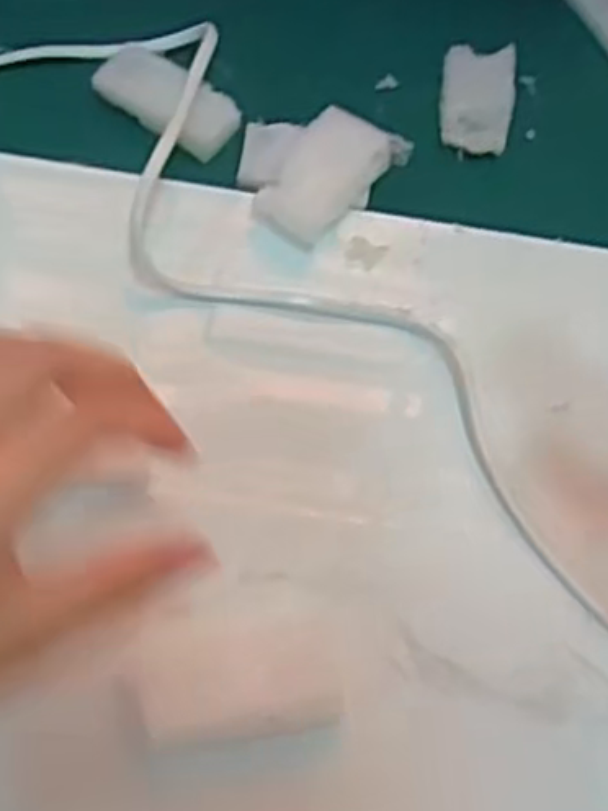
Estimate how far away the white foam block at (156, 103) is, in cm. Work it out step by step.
Opposite edges: (106, 60), (230, 140)
True size: about 6.0 cm
Size in pixels = sqrt((230 - 106)^2 + (140 - 60)^2) = 148 px
Focal length: about 980 px
Depth = focal length * true size / size in pixels = 980 * 6.0 / 148 = 39.7 cm
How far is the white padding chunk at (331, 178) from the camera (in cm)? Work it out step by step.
Opposite edges: (365, 120), (284, 237)
True size: about 5.5 cm
Size in pixels = sqrt((365 - 284)^2 + (237 - 120)^2) = 142 px
Depth = focal length * true size / size in pixels = 980 * 5.5 / 142 = 38.0 cm
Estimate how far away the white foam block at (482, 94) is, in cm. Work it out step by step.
Opposite edges: (468, 45), (468, 155)
True size: about 4.6 cm
Size in pixels = 155 - 45 = 110 px
Depth = focal length * true size / size in pixels = 980 * 4.6 / 110 = 41.0 cm
